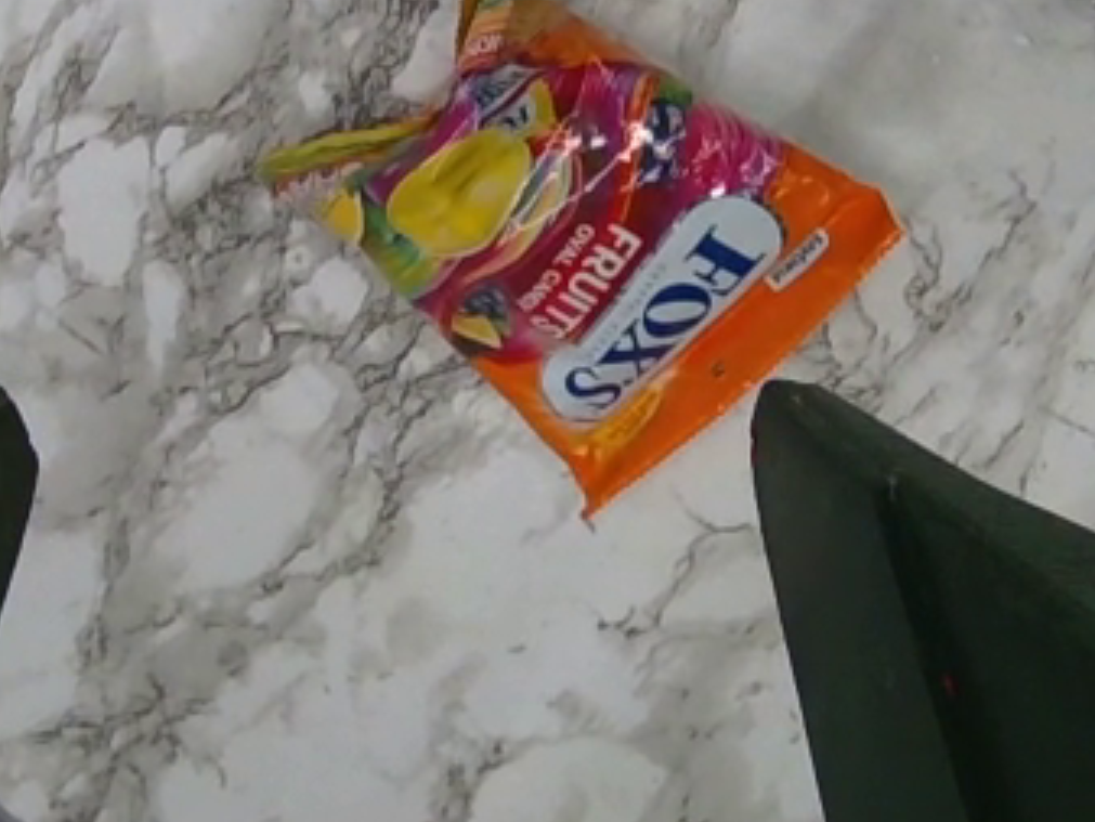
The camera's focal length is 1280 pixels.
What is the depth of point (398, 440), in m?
0.45
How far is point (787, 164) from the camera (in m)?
0.36
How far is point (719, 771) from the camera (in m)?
0.43
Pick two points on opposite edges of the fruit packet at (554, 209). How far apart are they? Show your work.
Actual size ≈ 10.8 cm
Edges: (437, 327), (681, 83)
Size in pixels = √((681 − 437)² + (327 − 83)²) = 345 px
